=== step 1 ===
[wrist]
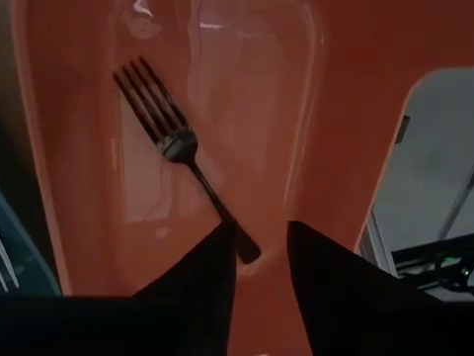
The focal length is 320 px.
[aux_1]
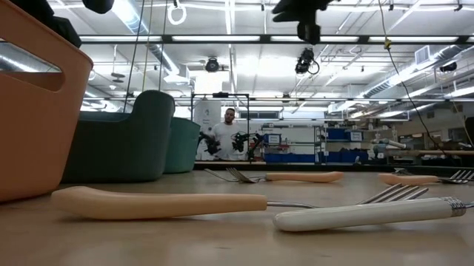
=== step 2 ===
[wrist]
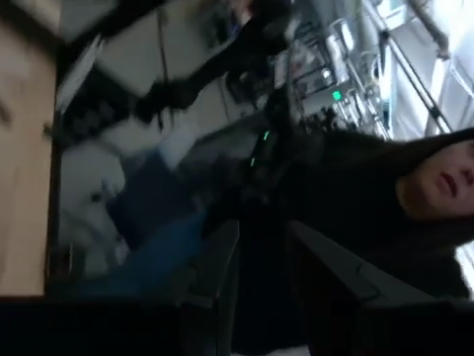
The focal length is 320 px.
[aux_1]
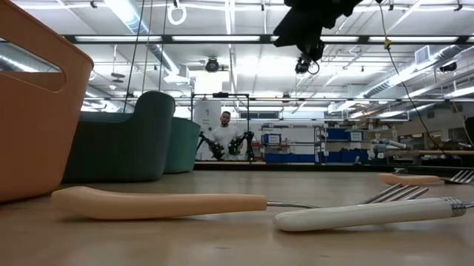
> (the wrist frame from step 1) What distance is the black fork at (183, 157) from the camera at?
0.24 m
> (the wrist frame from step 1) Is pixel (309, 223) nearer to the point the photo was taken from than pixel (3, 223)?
Nope
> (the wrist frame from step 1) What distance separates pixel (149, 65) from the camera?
0.20 m
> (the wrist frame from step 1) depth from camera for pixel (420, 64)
0.17 m
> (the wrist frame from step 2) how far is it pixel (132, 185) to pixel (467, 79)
3.54 m
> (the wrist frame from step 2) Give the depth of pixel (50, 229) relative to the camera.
0.50 m
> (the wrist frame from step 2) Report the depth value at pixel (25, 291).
0.43 m
